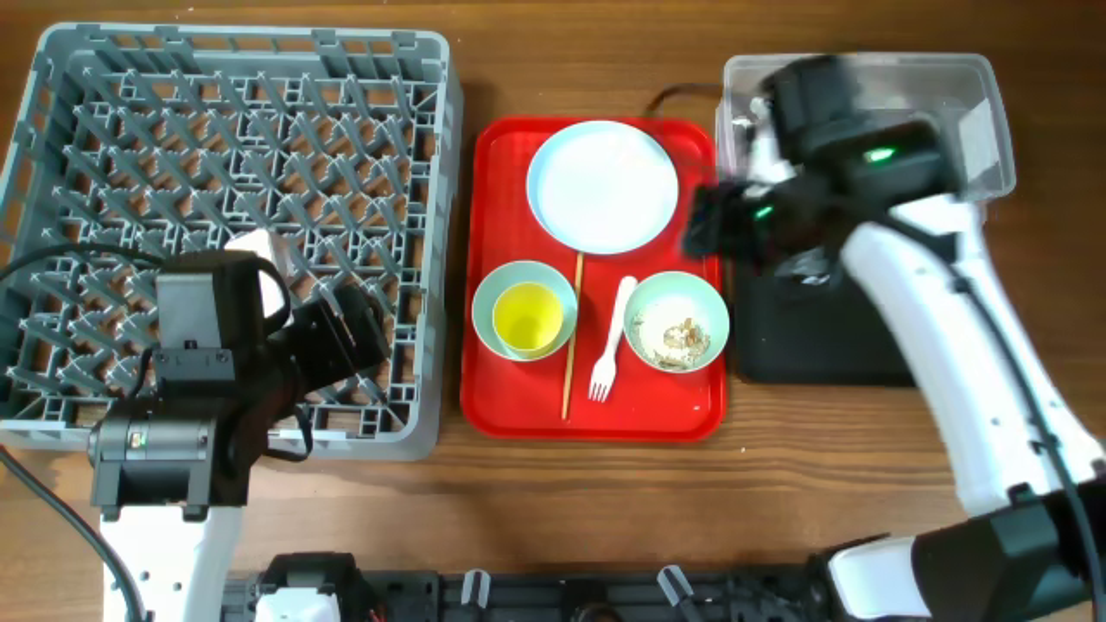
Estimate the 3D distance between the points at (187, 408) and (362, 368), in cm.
18.9
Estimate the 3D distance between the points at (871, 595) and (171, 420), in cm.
52.6
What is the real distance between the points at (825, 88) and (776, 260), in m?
0.15
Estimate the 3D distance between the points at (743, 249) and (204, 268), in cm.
41.0
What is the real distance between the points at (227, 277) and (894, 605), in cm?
52.6
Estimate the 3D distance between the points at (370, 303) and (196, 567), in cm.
28.7
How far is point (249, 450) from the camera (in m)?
0.47
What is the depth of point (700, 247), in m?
0.67
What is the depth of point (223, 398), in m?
0.45
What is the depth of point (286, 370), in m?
0.56
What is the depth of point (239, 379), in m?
0.49
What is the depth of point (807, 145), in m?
0.54
